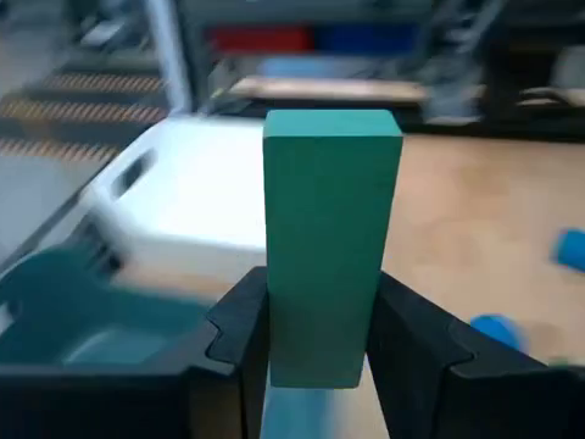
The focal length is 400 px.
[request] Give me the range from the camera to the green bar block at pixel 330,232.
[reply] Somewhere near 80 mm.
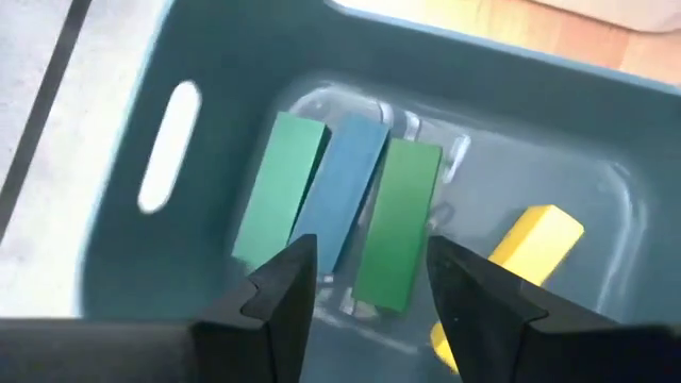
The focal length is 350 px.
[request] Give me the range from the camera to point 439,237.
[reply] Somewhere near 101 mm.
